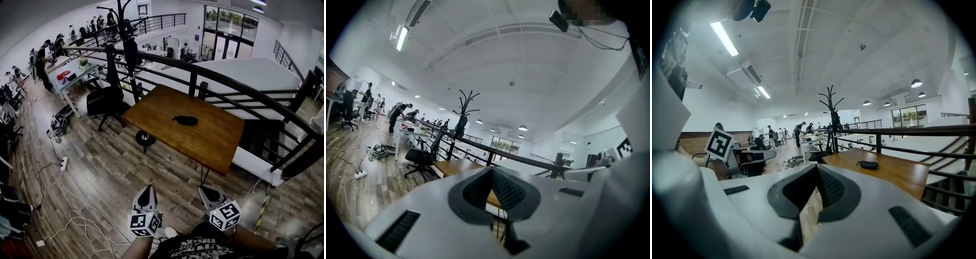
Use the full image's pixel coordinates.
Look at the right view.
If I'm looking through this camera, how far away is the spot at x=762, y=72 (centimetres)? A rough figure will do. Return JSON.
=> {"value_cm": 224}
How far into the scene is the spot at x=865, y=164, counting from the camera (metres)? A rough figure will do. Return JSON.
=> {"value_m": 0.57}
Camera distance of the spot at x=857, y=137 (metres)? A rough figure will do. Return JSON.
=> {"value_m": 5.63}
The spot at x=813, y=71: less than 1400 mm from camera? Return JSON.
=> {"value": false}
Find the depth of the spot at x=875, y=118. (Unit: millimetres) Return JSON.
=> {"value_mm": 5183}
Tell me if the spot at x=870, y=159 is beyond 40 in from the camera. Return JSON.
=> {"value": false}
